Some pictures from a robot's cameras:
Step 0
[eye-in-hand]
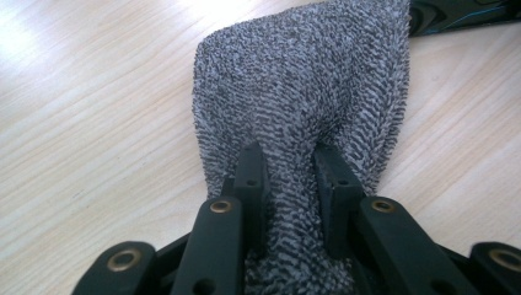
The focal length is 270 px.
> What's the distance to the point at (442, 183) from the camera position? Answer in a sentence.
The range from the camera to the point at (442, 183) is 0.12 m.
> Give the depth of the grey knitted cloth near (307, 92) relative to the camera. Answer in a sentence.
The grey knitted cloth near (307, 92) is at a depth of 0.09 m.
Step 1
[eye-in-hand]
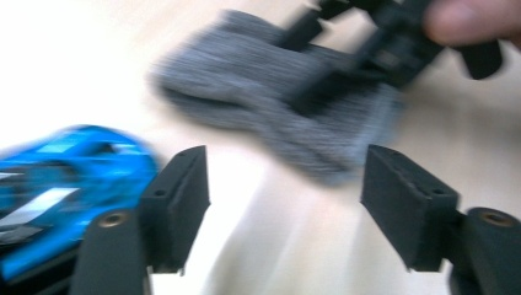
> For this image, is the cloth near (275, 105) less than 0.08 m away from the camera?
No.
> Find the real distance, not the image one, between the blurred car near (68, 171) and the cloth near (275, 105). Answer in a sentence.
The distance of the blurred car near (68, 171) from the cloth near (275, 105) is about 0.11 m.
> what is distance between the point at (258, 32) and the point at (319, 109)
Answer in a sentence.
Measured point to point, the point at (258, 32) and the point at (319, 109) are 0.08 m apart.
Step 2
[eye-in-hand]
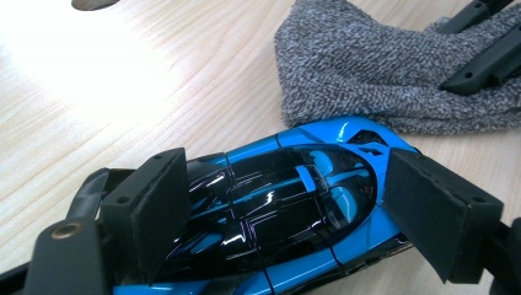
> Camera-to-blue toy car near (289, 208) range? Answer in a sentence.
Along the camera's viewing axis, the blue toy car near (289, 208) is 0.09 m out.
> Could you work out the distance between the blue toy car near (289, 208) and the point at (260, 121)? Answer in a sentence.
Measured point to point, the blue toy car near (289, 208) and the point at (260, 121) are 0.08 m apart.
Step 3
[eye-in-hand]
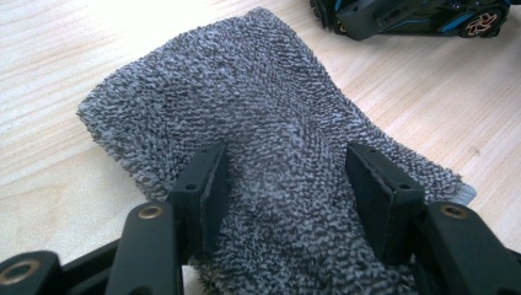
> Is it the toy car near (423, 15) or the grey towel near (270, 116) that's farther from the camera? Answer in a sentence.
Between the grey towel near (270, 116) and the toy car near (423, 15), the one that lies farther from the camera is the toy car.
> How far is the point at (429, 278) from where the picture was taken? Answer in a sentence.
In camera coordinates, the point at (429, 278) has a depth of 0.06 m.
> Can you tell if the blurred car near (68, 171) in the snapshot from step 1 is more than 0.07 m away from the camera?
Yes.
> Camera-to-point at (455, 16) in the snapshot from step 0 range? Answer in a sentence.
The point at (455, 16) in the snapshot from step 0 has a depth from the camera of 0.14 m.
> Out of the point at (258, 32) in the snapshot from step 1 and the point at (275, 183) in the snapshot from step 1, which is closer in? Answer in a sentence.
Of the point at (275, 183) in the snapshot from step 1 and the point at (258, 32) in the snapshot from step 1, the one nearer the lens is the point at (275, 183) in the snapshot from step 1.
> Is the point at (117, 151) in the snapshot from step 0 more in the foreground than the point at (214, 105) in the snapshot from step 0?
No.
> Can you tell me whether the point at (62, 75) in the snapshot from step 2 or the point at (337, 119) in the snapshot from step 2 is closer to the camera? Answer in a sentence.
Looking at the point at (62, 75) in the snapshot from step 2 and the point at (337, 119) in the snapshot from step 2, what sits nearer the lens is the point at (337, 119) in the snapshot from step 2.
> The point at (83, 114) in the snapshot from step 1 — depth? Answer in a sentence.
The camera is separated from the point at (83, 114) in the snapshot from step 1 by 0.18 m.
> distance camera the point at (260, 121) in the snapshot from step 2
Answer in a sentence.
The point at (260, 121) in the snapshot from step 2 lies at roughly 0.16 m from the camera.
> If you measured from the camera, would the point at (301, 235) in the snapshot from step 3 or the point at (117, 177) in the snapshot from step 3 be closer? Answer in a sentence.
Of the two, the point at (301, 235) in the snapshot from step 3 and the point at (117, 177) in the snapshot from step 3, the one nearest the camera is the point at (301, 235) in the snapshot from step 3.
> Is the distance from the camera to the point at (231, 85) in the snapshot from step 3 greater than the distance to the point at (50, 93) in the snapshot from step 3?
No.
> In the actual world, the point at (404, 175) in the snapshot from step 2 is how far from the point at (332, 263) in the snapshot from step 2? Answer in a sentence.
The real-world distance between the point at (404, 175) in the snapshot from step 2 and the point at (332, 263) in the snapshot from step 2 is approximately 0.04 m.
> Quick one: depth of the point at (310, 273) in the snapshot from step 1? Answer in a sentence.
The depth of the point at (310, 273) in the snapshot from step 1 is 0.13 m.
